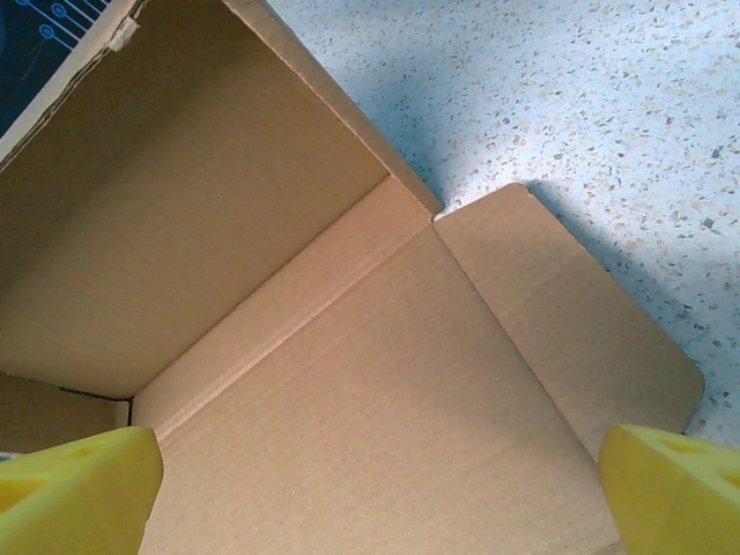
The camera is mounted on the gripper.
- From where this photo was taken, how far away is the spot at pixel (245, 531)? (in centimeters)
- 24.3 centimeters
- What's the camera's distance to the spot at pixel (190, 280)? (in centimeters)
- 27.9 centimeters
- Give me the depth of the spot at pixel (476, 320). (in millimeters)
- 212 millimeters
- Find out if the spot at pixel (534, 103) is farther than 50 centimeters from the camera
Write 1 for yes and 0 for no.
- 0
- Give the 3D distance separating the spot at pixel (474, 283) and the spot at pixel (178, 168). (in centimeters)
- 15.7 centimeters
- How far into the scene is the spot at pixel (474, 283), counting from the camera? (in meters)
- 0.219 meters
